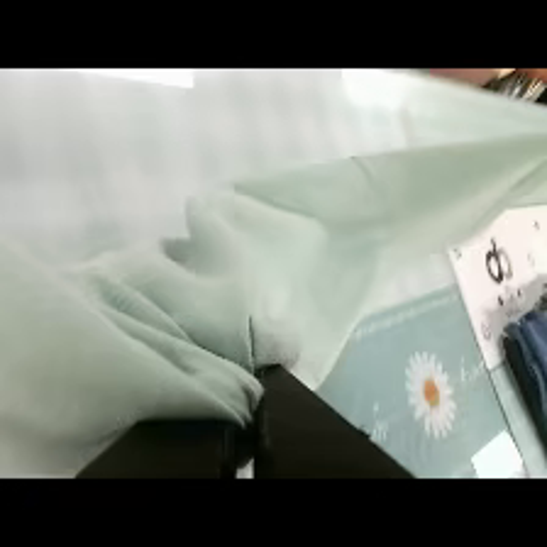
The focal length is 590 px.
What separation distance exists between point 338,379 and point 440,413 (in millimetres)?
204

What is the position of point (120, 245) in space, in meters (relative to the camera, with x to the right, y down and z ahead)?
(-0.119, -0.033, 0.522)

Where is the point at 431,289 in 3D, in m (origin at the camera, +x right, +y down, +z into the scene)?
(0.257, 0.009, 0.856)

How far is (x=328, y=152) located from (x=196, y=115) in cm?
21.6

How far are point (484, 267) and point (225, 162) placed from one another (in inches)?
22.08

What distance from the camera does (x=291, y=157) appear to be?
2.333ft

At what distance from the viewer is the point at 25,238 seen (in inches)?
18.34

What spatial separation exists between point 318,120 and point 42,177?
0.403m

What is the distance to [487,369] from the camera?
90.7cm

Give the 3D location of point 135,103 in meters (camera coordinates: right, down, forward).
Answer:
(-0.114, -0.172, 0.562)

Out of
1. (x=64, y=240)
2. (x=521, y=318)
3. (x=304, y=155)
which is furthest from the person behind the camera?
(x=521, y=318)

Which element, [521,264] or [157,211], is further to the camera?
[521,264]

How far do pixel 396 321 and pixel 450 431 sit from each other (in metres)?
0.171

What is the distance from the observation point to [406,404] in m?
0.748

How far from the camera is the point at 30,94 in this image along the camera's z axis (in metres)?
0.486

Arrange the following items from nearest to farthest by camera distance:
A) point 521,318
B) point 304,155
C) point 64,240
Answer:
point 64,240, point 304,155, point 521,318

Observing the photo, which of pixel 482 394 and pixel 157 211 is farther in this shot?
pixel 482 394

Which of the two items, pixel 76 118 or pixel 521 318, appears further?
pixel 521 318

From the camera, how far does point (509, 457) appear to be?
2.880 ft

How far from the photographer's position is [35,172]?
480mm

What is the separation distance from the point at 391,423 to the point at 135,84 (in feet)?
1.596

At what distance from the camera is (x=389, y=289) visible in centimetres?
78.5

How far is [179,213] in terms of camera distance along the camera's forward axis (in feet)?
1.889
